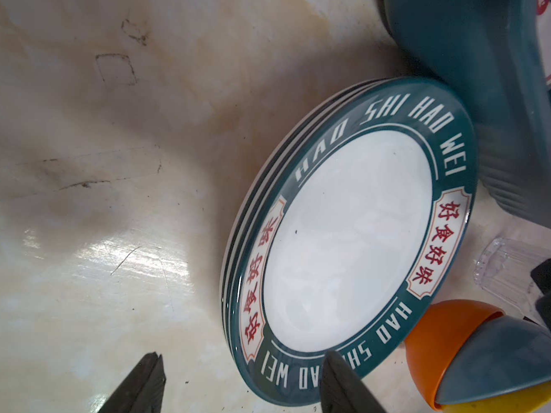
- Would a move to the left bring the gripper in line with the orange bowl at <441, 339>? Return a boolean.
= false
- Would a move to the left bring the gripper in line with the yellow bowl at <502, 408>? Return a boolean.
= false
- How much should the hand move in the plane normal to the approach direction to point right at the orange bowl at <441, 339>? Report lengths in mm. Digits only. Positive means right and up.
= 190, -127
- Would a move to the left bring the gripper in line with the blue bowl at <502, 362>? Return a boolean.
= false
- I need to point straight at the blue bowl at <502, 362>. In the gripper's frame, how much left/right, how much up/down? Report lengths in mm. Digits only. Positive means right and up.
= 212, -113
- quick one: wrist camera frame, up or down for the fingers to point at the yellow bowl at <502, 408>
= down
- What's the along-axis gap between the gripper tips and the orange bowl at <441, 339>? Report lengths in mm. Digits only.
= 117
